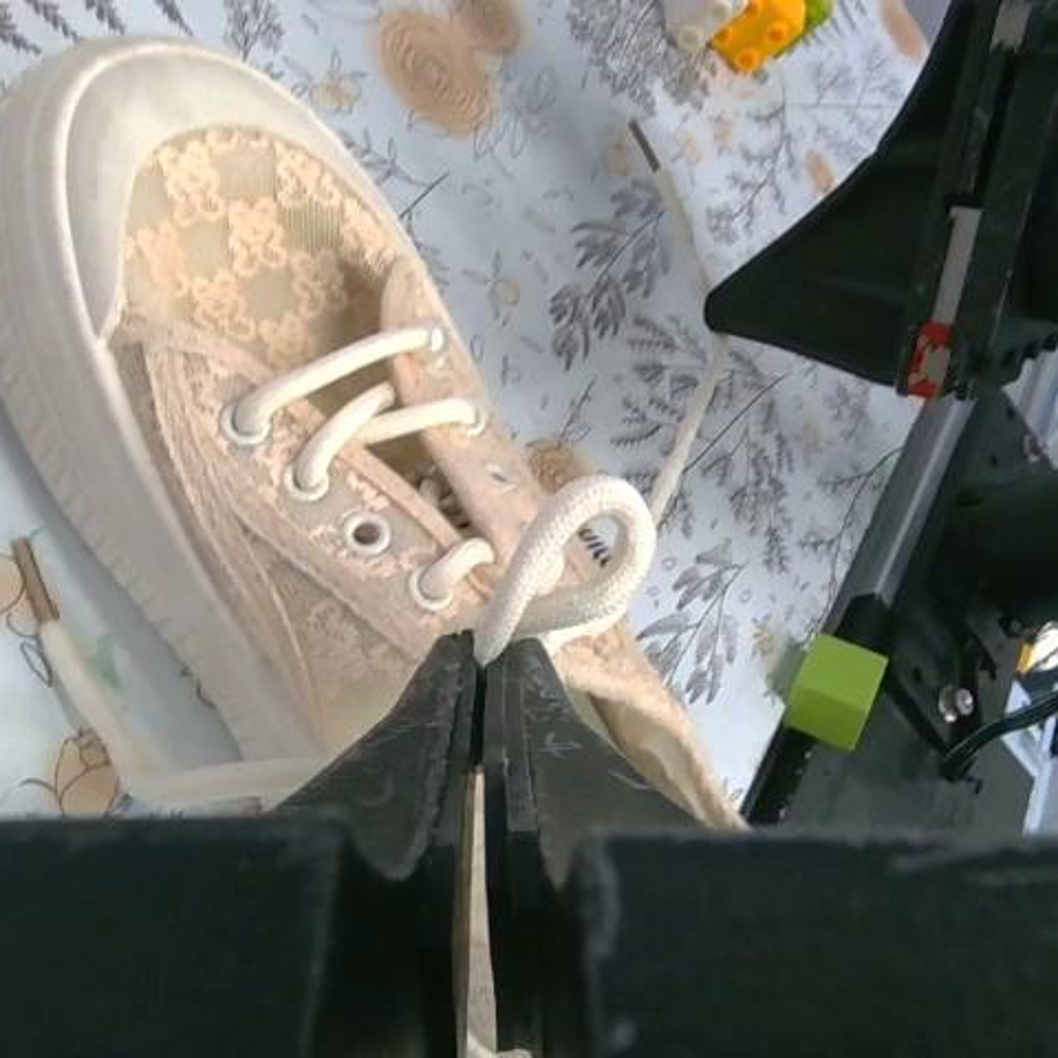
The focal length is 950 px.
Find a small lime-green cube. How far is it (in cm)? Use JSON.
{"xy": [843, 671], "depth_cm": 32.1}
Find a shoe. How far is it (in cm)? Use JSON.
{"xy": [285, 463], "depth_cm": 17.6}
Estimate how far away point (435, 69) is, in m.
0.307
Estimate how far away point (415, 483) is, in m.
0.197
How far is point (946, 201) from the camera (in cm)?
24.1
